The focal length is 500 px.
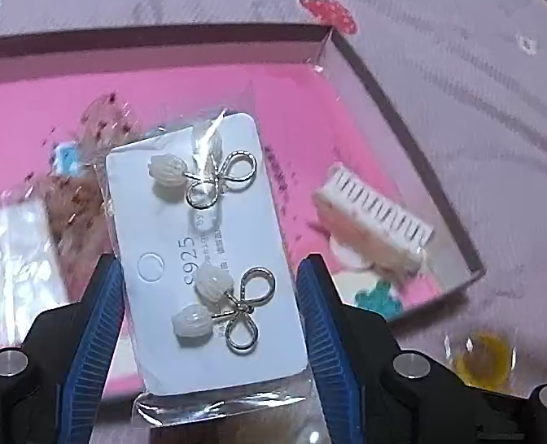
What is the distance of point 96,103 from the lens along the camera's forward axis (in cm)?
25.6

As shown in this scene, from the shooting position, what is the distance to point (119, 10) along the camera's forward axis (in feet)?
1.171

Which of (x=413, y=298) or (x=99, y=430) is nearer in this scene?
(x=99, y=430)

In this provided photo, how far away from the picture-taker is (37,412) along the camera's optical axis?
0.070 m

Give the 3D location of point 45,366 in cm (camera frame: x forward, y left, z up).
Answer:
(7.9, 3.9, -2.7)

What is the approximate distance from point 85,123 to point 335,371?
216mm

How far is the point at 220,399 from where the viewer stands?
13.0 cm

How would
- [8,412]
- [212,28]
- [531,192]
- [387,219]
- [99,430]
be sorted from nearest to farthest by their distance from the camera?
[8,412] < [99,430] < [387,219] < [212,28] < [531,192]

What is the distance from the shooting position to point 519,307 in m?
0.320

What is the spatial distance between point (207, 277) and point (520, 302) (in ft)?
0.933

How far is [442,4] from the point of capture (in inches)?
20.75

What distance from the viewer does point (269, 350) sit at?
12.4cm

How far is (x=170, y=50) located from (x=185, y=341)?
0.871 feet

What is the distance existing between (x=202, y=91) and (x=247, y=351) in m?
0.255

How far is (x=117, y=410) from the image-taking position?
21.6cm

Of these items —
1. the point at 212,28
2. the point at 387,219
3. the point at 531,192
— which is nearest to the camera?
the point at 387,219

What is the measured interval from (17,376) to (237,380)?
62 millimetres

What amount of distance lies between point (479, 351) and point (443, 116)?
0.670 ft

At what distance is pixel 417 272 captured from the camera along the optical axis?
31.4 cm

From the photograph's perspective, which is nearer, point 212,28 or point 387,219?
point 387,219

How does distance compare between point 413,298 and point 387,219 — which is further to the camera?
point 413,298

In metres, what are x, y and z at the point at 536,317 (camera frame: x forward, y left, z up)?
(0.319, -0.187, -0.073)

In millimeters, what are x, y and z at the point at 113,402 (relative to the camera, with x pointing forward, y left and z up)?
(209, 69, -84)
